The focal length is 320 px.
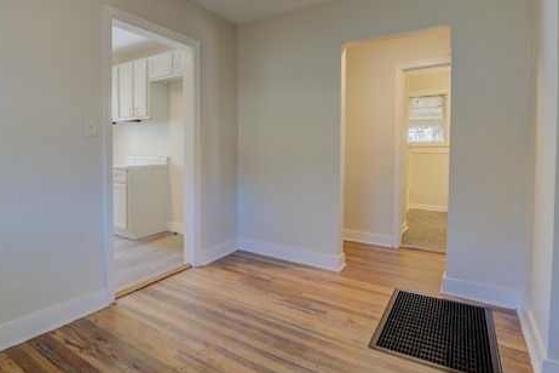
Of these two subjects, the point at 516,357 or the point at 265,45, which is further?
the point at 265,45

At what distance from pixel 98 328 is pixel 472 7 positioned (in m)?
3.41

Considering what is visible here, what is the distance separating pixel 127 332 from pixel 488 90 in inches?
116

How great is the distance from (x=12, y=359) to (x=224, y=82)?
8.95 ft

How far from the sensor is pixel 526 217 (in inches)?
95.4

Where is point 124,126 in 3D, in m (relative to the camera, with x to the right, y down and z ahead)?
(-2.36, -0.91, 4.61)

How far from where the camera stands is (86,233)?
2.12 meters

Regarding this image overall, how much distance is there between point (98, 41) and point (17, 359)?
77.5 inches

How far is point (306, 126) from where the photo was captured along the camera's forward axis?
125 inches

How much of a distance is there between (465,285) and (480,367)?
0.89 meters

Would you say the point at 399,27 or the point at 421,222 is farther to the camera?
the point at 421,222

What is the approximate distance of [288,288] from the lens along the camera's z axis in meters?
2.72

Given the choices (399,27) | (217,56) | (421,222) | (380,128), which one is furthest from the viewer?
(421,222)

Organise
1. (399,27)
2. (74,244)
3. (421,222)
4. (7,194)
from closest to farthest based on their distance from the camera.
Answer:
1. (7,194)
2. (74,244)
3. (399,27)
4. (421,222)

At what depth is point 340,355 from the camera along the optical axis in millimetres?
1915

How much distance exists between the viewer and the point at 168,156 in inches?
168

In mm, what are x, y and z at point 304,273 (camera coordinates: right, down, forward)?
(205, 776, 3071)

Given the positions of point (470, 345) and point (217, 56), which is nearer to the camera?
point (470, 345)

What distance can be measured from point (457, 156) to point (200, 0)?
2544 mm

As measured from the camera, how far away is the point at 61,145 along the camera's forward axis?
1906 mm

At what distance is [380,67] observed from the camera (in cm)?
373

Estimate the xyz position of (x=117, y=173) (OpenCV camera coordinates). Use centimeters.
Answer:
(-200, -16, 379)

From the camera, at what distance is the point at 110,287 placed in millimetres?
2301
